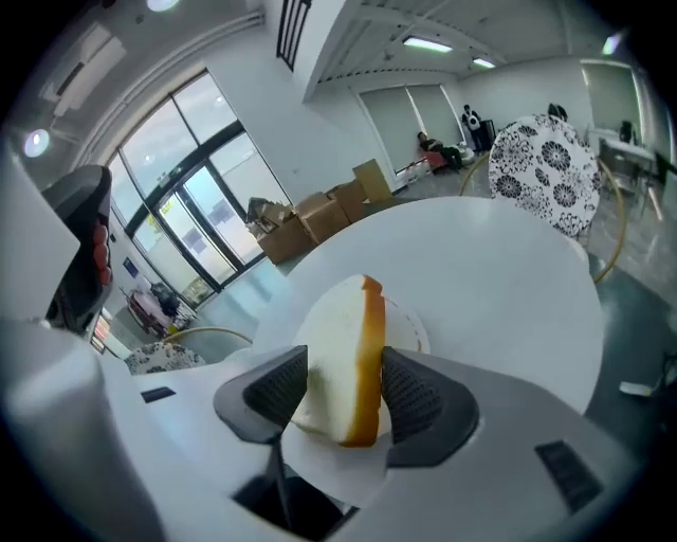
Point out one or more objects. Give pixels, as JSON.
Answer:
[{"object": "bread", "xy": [342, 348]}, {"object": "plate", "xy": [414, 330]}]

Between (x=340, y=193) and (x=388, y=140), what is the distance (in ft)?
7.900

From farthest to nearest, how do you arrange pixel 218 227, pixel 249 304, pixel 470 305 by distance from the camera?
pixel 218 227, pixel 249 304, pixel 470 305

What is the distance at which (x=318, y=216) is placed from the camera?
215.0 centimetres

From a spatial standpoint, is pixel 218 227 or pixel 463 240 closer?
pixel 463 240

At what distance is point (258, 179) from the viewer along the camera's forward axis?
269.6 cm

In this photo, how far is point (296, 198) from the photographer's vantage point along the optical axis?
2896 millimetres

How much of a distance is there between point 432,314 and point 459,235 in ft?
0.483

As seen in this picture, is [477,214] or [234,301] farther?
[234,301]

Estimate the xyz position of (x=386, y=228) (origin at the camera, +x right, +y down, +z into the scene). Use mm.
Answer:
(103, -91, 335)

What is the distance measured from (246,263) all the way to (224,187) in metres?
1.619

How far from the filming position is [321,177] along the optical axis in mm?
2863

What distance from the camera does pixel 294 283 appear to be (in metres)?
0.350

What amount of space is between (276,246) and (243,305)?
42.34 inches

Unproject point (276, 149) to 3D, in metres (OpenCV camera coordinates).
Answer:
(-1.145, -2.190, 2.404)

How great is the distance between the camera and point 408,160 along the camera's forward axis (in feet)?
11.133

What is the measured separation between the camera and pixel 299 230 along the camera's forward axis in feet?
8.424

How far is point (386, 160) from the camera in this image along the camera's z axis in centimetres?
312.7
